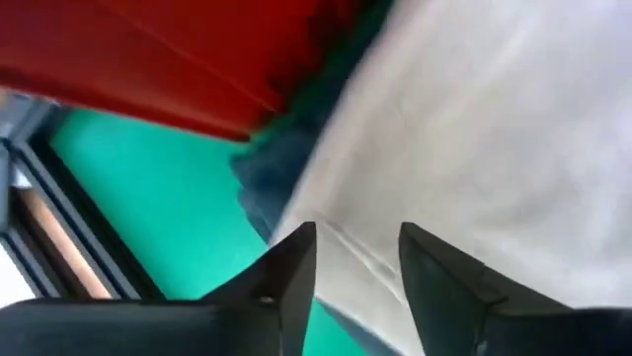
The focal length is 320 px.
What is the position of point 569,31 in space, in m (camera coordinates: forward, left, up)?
(0.159, -0.126, 0.076)

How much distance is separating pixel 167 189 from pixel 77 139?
9.6cm

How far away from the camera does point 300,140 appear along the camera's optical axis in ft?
0.625

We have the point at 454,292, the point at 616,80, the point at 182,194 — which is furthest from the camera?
the point at 182,194

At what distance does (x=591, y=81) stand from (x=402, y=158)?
99mm

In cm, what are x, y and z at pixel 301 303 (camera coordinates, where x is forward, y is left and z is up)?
(8.0, 0.4, -3.1)

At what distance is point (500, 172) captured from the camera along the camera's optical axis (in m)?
0.170

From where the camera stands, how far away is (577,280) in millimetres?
161

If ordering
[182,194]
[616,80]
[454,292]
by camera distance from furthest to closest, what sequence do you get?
[182,194]
[616,80]
[454,292]

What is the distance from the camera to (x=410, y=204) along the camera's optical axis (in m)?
0.175

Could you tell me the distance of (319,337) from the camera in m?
0.207

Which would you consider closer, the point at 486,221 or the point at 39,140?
the point at 486,221

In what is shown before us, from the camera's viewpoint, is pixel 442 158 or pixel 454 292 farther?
pixel 442 158

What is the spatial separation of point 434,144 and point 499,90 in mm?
44

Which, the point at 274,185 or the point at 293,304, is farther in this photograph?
the point at 274,185

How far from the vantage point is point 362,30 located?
191 millimetres

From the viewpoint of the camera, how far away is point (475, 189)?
172 millimetres

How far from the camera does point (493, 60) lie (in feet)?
0.550

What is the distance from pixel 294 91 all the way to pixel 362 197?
0.243ft

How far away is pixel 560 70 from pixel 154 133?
263 mm

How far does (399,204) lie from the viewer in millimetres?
175

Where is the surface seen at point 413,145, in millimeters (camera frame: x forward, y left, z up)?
(176, -52, 19)
